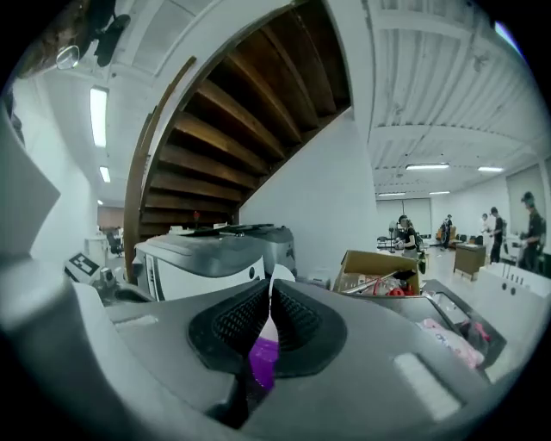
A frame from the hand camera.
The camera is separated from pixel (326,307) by 0.056 m.
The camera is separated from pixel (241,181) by 1.493 m.
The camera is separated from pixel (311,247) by 1.455 m.
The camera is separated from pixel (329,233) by 1.376 m.
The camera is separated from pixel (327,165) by 1.368 m.
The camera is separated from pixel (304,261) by 1.481 m.
